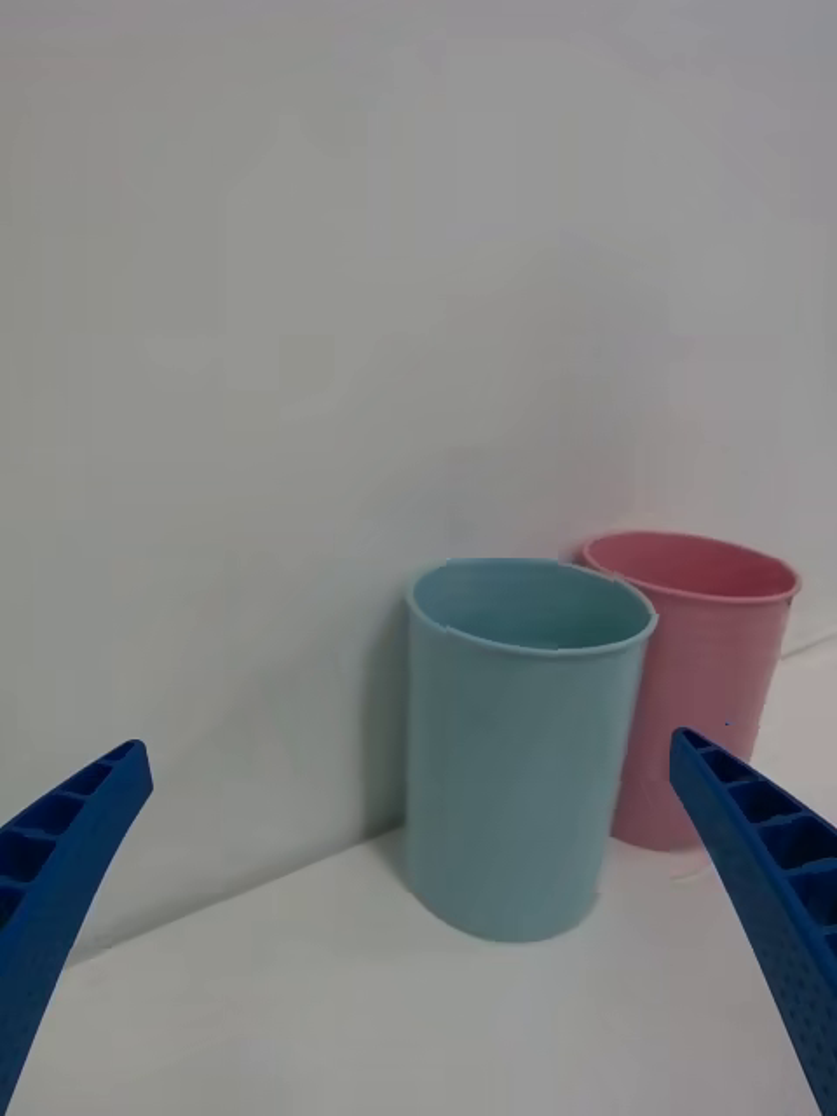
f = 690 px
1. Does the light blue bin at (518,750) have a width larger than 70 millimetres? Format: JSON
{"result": true}
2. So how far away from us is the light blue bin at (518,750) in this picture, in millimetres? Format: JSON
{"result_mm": 412}
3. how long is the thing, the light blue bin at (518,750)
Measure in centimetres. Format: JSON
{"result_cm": 26.8}
